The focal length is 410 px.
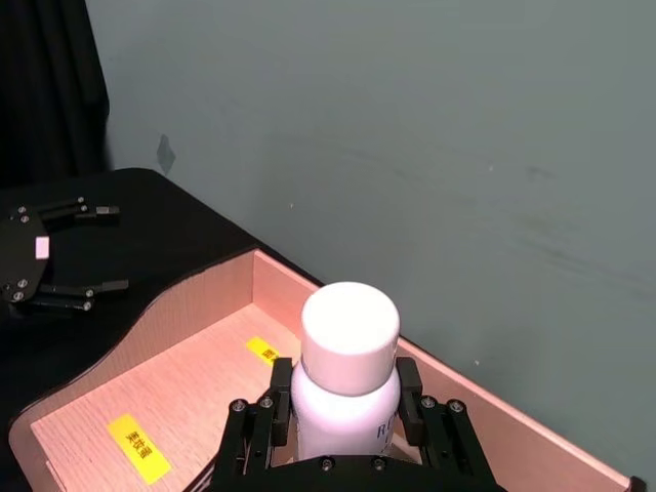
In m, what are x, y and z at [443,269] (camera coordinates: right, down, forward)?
(0.121, 0.023, 0.412)

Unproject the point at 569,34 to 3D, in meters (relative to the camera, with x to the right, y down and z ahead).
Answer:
(0.170, -0.147, 0.278)

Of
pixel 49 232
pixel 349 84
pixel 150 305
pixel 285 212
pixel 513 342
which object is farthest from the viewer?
pixel 285 212

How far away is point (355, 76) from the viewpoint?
40.9 centimetres

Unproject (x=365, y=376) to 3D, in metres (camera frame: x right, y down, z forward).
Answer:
(0.013, 0.041, 0.127)

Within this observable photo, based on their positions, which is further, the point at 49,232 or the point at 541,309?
the point at 541,309

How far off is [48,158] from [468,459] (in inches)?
38.73

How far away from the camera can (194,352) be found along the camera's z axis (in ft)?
0.98

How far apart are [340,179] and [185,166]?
0.36m

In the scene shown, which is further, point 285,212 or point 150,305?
point 285,212

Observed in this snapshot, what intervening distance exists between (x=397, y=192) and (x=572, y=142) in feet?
0.54

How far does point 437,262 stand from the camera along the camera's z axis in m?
0.41

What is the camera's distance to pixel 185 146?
0.69m

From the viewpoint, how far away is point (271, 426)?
130 mm

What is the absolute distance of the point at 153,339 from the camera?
283 millimetres

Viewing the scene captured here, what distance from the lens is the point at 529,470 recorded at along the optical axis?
22.0 centimetres

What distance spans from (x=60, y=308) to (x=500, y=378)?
396 millimetres

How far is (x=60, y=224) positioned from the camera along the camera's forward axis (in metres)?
0.33

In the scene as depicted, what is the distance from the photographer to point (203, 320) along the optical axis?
31.5 cm

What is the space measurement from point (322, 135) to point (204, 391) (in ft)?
1.01

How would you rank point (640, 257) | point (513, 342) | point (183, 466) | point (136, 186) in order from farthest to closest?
point (136, 186)
point (513, 342)
point (640, 257)
point (183, 466)

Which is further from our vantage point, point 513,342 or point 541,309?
point 513,342

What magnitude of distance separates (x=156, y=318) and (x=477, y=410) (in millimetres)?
214
